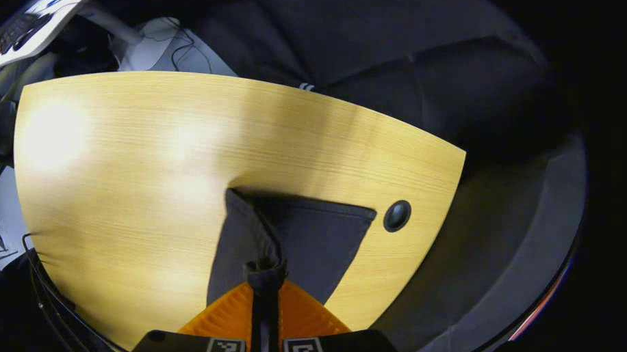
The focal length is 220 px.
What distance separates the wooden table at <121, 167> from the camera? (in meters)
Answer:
Approximately 0.150 m.
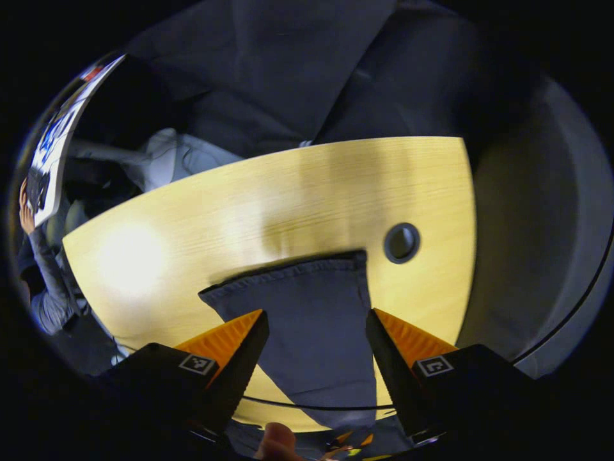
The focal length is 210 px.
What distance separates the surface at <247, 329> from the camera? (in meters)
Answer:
Approximately 0.115 m.
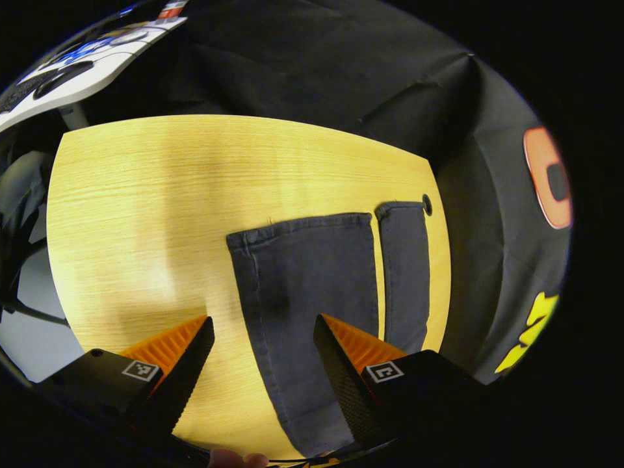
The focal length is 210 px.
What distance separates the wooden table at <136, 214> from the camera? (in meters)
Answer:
Approximately 0.114 m.
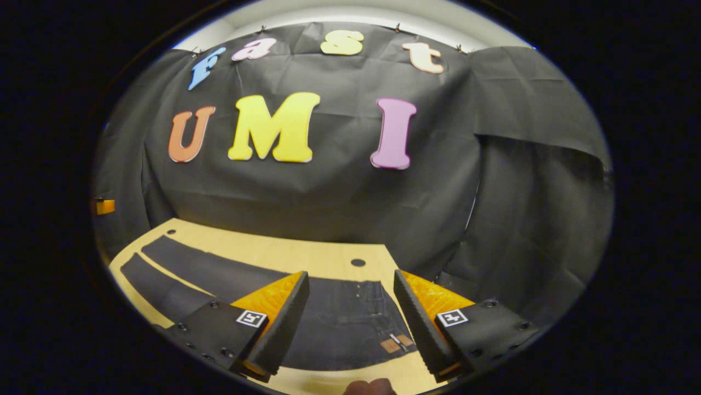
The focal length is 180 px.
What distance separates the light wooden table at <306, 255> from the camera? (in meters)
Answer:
Approximately 0.594 m.
